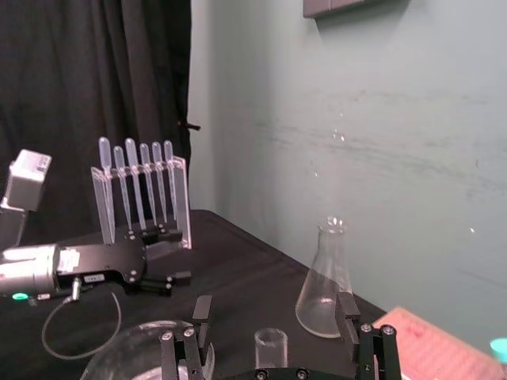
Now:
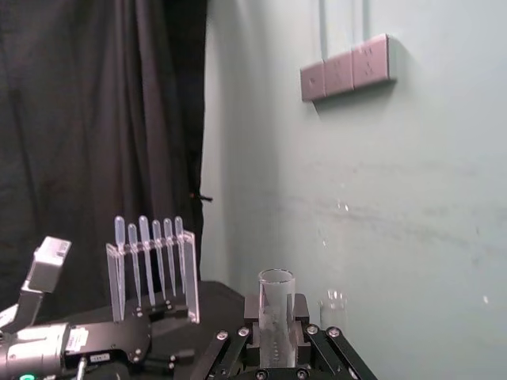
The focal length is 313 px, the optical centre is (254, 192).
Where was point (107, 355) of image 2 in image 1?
[101, 276]
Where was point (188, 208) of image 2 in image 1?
[175, 135]
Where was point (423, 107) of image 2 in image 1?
[440, 26]
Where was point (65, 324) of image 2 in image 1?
[54, 246]
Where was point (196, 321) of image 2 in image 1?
[188, 247]
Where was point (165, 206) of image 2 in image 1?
[152, 131]
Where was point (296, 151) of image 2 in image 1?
[293, 76]
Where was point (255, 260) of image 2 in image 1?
[244, 191]
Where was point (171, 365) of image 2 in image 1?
[168, 285]
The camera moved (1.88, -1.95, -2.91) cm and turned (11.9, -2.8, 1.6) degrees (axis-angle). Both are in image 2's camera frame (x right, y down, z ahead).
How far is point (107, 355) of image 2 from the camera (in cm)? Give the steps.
Same point in image 1: (101, 276)
Lens distortion: small
Without the rotation = (101, 276) rotated by (-11.9, 2.8, -1.6) degrees = (111, 352)
Shift in x = 111 - 107 = 4 px, too small to triangulate
Depth by eye ~ 37.1 cm
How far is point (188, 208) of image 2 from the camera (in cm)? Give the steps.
Same point in image 1: (175, 135)
Lens distortion: small
Without the rotation = (175, 135) rotated by (-11.9, 2.8, -1.6) degrees = (192, 203)
Shift in y = 203 - 208 = -5 px, too small to triangulate
Depth by eye ~ 101.7 cm
